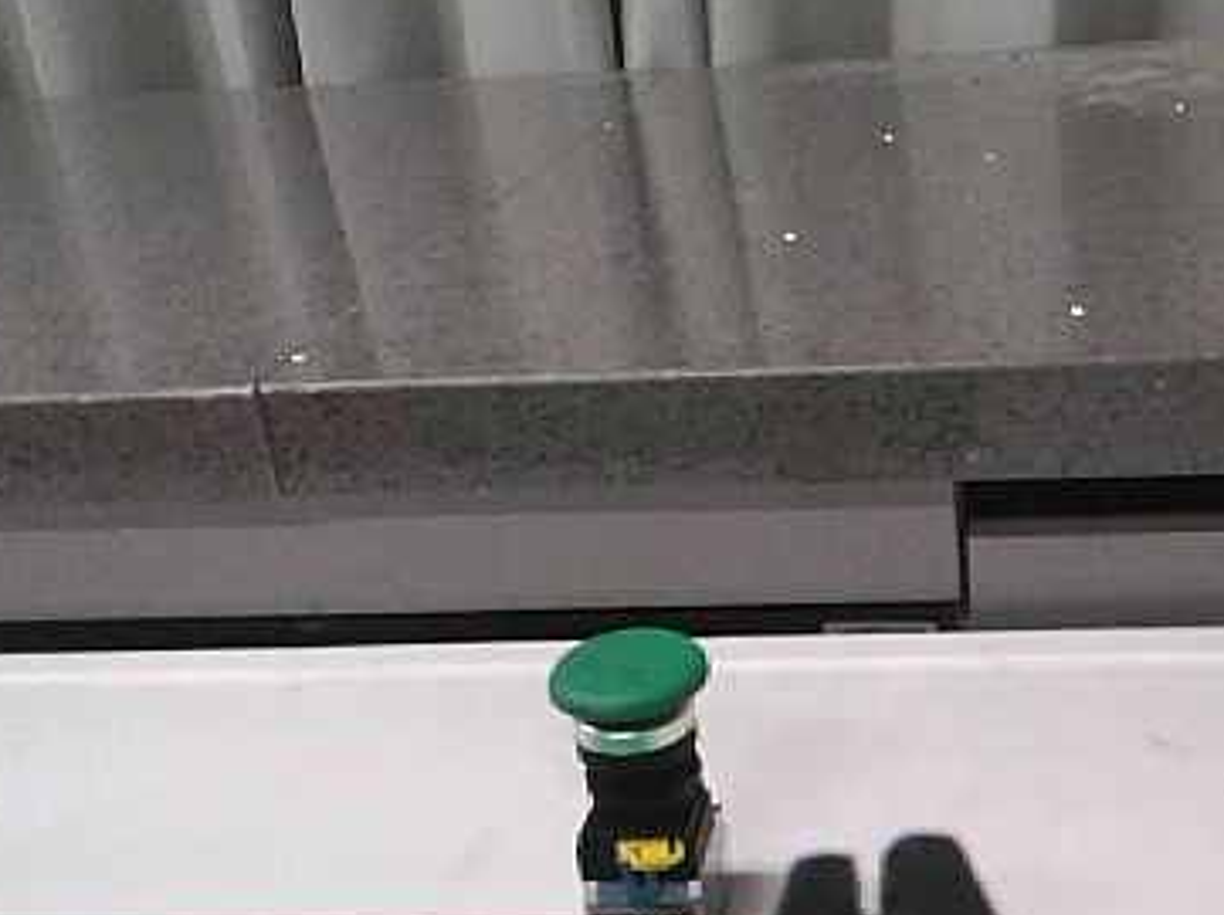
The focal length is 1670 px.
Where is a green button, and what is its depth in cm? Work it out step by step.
Position in the image: (635, 676)
Opposite edges: (550, 677), (706, 677)
Span in pixels = 706 - 550 = 156 px
Physical span ≈ 3.7 cm
Distance = focal length · physical span / span in pixels = 1670 · 3.7 / 156 = 39.6 cm
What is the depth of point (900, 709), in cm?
52.0
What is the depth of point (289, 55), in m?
1.05
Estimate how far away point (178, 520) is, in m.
0.57
